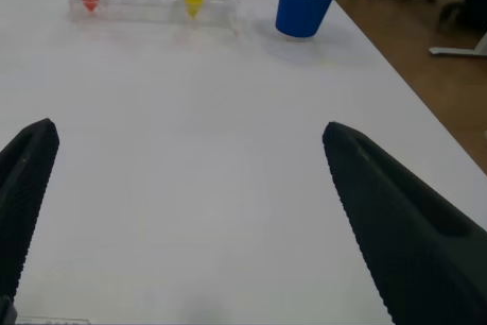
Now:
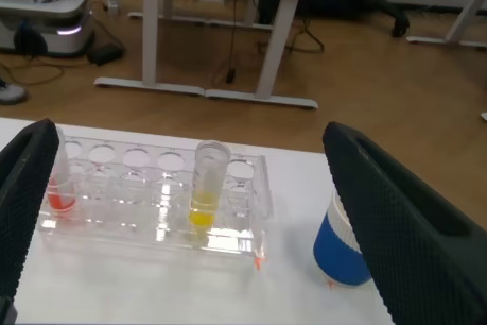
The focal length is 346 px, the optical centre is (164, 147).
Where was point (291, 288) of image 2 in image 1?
[260, 42]
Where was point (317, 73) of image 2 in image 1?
hidden
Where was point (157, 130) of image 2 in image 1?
hidden
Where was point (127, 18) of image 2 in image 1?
out of view
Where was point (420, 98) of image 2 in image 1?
[378, 39]
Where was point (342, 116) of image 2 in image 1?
hidden
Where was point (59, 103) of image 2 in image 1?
hidden
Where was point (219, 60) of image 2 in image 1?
hidden
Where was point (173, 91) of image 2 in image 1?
hidden
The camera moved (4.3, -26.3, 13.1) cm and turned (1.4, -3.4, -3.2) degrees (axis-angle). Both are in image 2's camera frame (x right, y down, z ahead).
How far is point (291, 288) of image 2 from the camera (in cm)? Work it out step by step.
In image 1: (260, 42)
Lens distortion: small
Without the rotation = (260, 42) rotated by (-1.4, 3.4, 3.2) degrees = (287, 55)
Disparity in y = 55 - 288 = -233 px
Pixels from centre = 55 - 147 = -92 px
Depth = (focal length * move down - pixels from centre * move ahead) / disparity = (346 * (-26.3) - (-92) * 13.1) / (-233) = (-9099.8 - (-1205.2)) / (-233) = -7894.6 / (-233) = 33.9 cm
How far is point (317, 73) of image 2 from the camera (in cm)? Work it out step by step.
In image 1: hidden, so can't triangulate
Depth: about 206.7 cm
